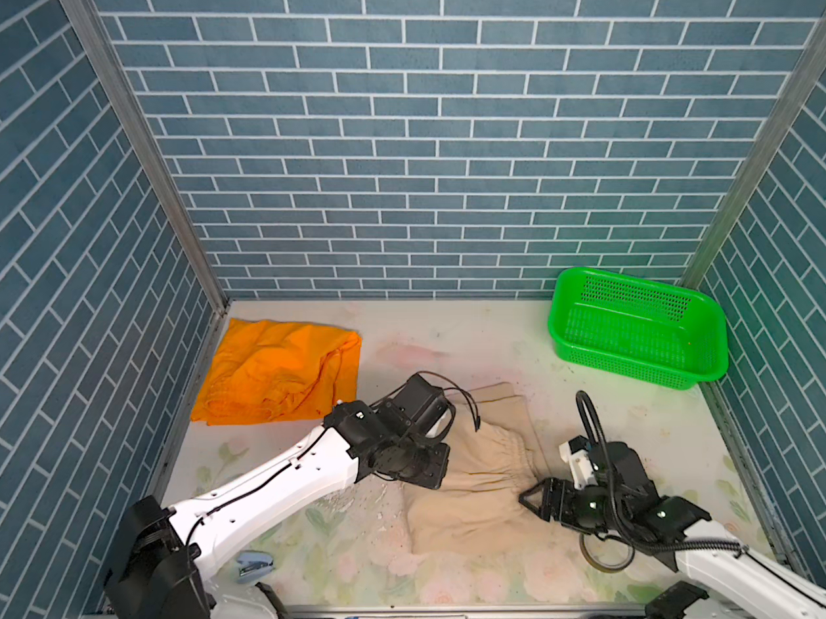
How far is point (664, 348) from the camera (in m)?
1.147
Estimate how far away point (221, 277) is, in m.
1.242
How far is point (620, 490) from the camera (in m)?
0.652
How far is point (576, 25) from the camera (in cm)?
81.0
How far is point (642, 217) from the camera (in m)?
1.101
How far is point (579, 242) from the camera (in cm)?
115.2
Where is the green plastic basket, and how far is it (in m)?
(652, 333), 1.180 m
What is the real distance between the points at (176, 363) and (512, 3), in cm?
97.6
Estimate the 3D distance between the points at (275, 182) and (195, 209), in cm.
20.8
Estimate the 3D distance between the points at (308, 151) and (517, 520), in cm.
82.0
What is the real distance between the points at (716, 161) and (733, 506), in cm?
68.7
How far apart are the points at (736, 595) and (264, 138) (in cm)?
104.3
